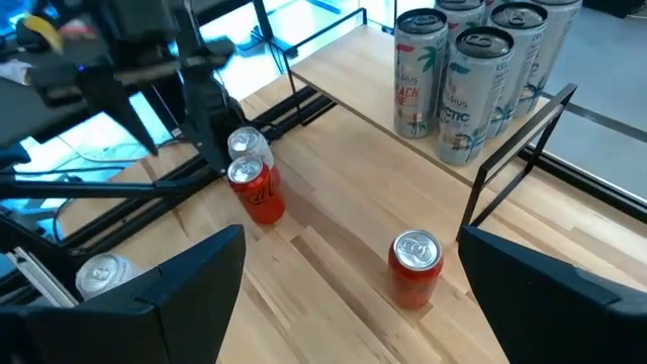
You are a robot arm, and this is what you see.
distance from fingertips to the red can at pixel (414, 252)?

29.1 cm.

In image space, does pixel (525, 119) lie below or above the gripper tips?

Above.

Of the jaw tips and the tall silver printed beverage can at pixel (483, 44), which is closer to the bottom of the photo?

The jaw tips.

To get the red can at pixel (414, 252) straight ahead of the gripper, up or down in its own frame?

Down.

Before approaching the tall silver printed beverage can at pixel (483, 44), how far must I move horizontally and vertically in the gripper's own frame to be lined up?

Right by 13.6 cm, up by 6.9 cm.

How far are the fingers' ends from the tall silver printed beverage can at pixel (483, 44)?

28.5 cm.

